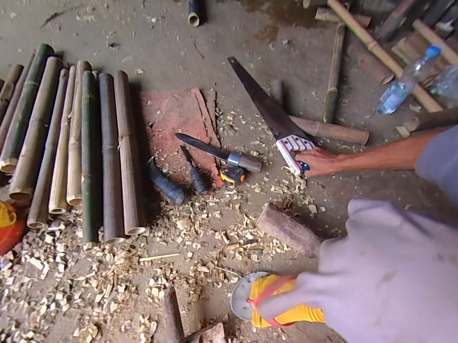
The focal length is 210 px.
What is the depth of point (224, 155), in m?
0.67
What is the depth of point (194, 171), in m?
0.64
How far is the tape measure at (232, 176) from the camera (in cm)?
65.4
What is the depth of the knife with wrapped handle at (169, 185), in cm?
63.3
